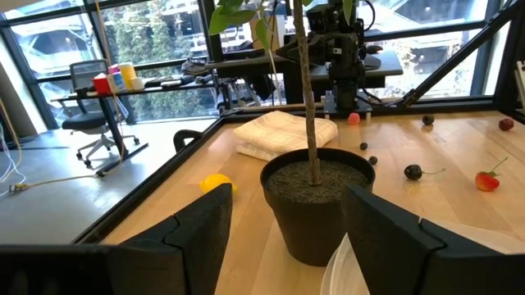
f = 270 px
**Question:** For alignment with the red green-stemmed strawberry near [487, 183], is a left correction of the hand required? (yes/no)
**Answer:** No

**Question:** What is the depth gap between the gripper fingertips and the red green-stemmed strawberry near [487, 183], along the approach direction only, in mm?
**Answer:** Approx. 233 mm

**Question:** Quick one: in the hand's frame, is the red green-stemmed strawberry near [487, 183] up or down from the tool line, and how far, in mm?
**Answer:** Down: 113 mm

